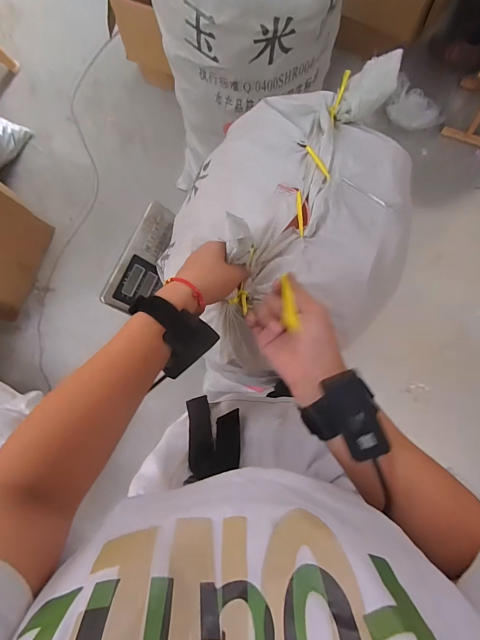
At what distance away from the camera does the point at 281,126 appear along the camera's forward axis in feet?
1.649

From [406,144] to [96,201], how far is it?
4.625ft

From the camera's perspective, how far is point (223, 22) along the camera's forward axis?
2.182ft

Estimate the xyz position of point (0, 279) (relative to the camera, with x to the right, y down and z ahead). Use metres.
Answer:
(-0.929, -0.155, 1.274)

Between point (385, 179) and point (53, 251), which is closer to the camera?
point (385, 179)

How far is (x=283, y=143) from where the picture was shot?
486 mm

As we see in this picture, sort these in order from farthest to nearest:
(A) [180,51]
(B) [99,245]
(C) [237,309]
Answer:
(B) [99,245] → (A) [180,51] → (C) [237,309]

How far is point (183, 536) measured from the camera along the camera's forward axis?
20.2 cm

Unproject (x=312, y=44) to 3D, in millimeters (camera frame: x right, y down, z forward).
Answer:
(167, -637, 761)

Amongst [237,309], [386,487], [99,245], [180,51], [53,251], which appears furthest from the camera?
[53,251]

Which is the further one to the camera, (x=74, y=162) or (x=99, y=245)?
(x=74, y=162)

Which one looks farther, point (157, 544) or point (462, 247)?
point (462, 247)

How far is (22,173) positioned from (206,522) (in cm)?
184.7

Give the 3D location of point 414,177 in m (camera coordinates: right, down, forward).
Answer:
(0.828, -0.676, 1.560)

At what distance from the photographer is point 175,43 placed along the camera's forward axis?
0.781m

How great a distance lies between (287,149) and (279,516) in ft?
1.518

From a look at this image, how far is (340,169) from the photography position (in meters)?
0.464

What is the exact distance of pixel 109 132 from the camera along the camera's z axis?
1.502 m

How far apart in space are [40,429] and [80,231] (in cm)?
135.1

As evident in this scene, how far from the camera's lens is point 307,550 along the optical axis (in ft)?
0.647

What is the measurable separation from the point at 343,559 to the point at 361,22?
195.6 cm

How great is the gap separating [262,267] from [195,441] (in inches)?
8.98

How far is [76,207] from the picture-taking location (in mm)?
1523
